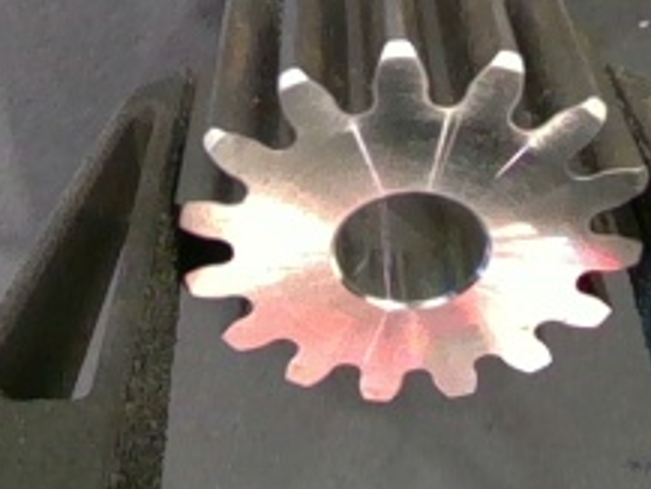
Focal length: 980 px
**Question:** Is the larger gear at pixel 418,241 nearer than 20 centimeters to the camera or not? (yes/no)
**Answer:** yes

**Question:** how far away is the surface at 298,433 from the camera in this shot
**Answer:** 19.3 centimeters

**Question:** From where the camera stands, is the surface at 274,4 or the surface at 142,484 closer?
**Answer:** the surface at 142,484

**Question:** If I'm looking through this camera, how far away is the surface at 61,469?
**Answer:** 7.1 centimeters

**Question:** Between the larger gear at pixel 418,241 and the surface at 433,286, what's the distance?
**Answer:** 0.5 centimeters

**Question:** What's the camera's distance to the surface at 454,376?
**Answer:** 11.6 centimeters

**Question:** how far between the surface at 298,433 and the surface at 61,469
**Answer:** 12.4 centimeters

